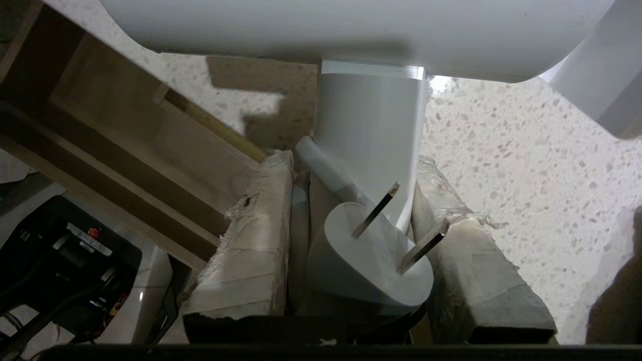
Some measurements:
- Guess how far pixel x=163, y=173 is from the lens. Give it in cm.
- 73.2 centimeters.
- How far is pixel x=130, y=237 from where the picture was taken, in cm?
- 76.8 centimeters.
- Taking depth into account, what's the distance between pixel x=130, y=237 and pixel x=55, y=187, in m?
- 0.200 meters.
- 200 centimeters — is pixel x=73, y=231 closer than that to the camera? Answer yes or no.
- Yes.
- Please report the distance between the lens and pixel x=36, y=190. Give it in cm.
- 74.9 centimeters.
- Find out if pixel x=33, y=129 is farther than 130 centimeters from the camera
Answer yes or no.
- No.
